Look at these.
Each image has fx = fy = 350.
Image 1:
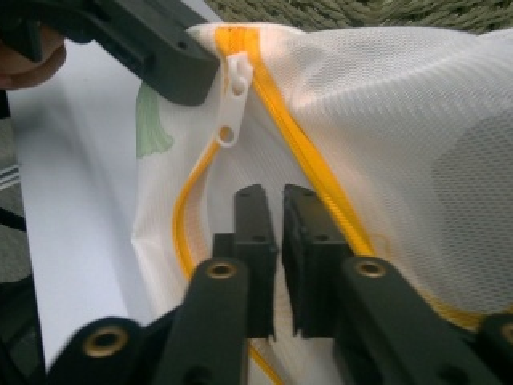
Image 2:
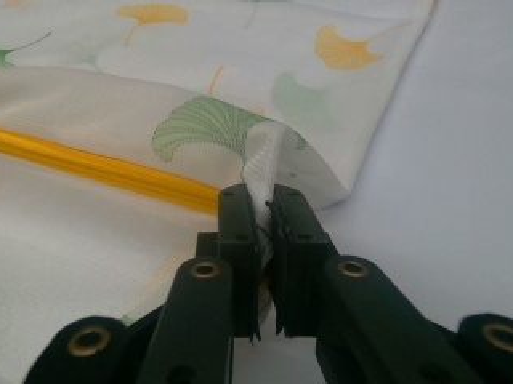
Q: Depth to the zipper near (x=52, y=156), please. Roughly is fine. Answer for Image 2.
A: about 153mm
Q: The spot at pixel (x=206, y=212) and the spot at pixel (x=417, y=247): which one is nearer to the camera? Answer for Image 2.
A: the spot at pixel (x=206, y=212)
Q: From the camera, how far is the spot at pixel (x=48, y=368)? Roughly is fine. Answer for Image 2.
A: about 48mm
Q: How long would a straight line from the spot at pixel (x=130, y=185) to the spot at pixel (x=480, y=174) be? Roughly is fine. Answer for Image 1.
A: about 165mm
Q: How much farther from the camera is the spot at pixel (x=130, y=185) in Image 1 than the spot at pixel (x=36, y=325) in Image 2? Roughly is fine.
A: 69mm
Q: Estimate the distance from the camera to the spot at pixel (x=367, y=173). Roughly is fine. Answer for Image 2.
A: about 186mm
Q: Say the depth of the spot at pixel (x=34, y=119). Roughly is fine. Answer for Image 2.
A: about 157mm
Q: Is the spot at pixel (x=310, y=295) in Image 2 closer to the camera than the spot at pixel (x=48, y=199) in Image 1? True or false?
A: true
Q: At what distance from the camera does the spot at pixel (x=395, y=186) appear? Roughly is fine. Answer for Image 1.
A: about 90mm
